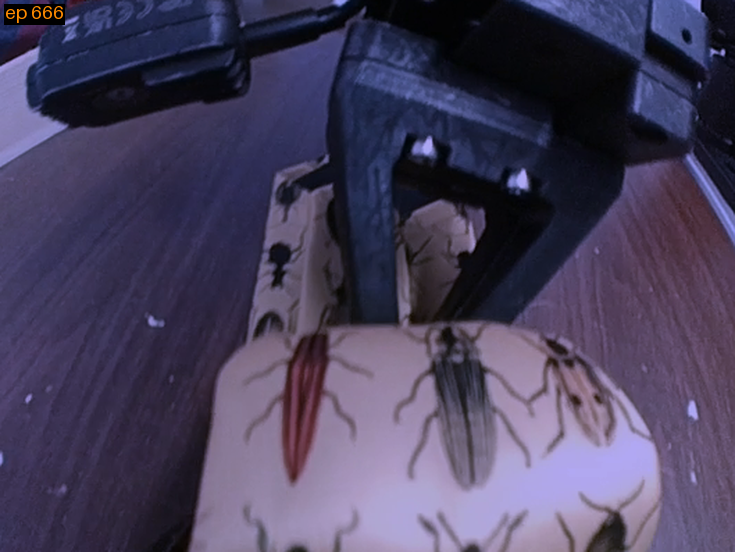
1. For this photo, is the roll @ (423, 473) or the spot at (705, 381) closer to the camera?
The roll @ (423, 473)
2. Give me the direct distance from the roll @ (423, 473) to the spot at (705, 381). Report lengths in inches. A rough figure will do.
6in
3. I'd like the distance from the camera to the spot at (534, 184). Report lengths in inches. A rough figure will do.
4in
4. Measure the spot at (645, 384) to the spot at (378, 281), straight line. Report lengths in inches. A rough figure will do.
4in
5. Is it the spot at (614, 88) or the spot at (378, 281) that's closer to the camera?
The spot at (614, 88)
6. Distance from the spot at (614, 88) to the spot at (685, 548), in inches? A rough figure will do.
5in
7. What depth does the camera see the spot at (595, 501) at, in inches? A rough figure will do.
2in
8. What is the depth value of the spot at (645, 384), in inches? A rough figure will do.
5in
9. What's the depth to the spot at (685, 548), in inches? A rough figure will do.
4in
